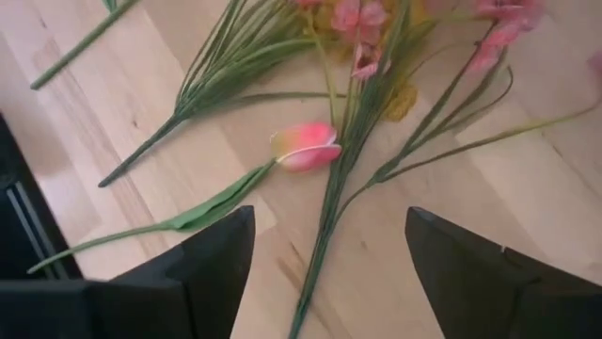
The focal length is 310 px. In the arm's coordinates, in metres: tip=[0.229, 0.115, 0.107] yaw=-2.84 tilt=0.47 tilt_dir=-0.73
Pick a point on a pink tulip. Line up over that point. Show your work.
Pink tulip: pixel (306, 149)
Going straight down, the gripper lands at: (354, 199)
Offset right in the picture: about -0.028 m
Offset up in the picture: about 0.034 m
Picture right, in the arm's axes = (cos(yaw), sin(yaw)) = (cos(-2.84), sin(-2.84)) = (-0.955, -0.297)
Picture up, in the arm's axes = (-sin(yaw), cos(yaw)) = (0.297, -0.955)
Move = offset right * picture right + offset up * picture up = -0.028 * (-0.955, -0.297) + 0.034 * (0.297, -0.955) = (0.037, -0.024) m
New position = tip + move = (0.229, 0.115) + (0.037, -0.024) = (0.266, 0.091) m
Distance to move = sqrt(0.037^2 + (-0.024)^2) = 0.044 m
Lined up before moving (within 0.02 m)? 0.044 >= 0.02, so no
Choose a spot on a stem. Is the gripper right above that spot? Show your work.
Stem: pixel (116, 14)
Going straight down, the gripper lands at: (354, 199)
Offset right in the picture: about -0.209 m
Offset up in the picture: about 0.160 m
Picture right, in the arm's axes = (cos(yaw), sin(yaw)) = (cos(-2.84), sin(-2.84)) = (-0.955, -0.297)
Picture up, in the arm's axes = (-sin(yaw), cos(yaw)) = (0.297, -0.955)
Move = offset right * picture right + offset up * picture up = -0.209 * (-0.955, -0.297) + 0.160 * (0.297, -0.955) = (0.247, -0.091) m
New position = tip + move = (0.229, 0.115) + (0.247, -0.091) = (0.476, 0.024) m
Distance to move = sqrt(0.247^2 + (-0.091)^2) = 0.263 m
Lined up (within 0.02 m)? 0.263 >= 0.02, so no
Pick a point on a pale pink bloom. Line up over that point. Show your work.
Pale pink bloom: pixel (358, 19)
Going straight down, the gripper lands at: (354, 199)
Offset right in the picture: about 0.006 m
Offset up in the picture: about 0.117 m
Picture right, in the arm's axes = (cos(yaw), sin(yaw)) = (cos(-2.84), sin(-2.84)) = (-0.955, -0.297)
Picture up, in the arm's axes = (-sin(yaw), cos(yaw)) = (0.297, -0.955)
Move = offset right * picture right + offset up * picture up = 0.006 * (-0.955, -0.297) + 0.117 * (0.297, -0.955) = (0.029, -0.114) m
New position = tip + move = (0.229, 0.115) + (0.029, -0.114) = (0.258, 0.001) m
Distance to move = sqrt(0.029^2 + (-0.114)^2) = 0.118 m
Lined up before moving (within 0.02 m)? 0.118 >= 0.02, so no
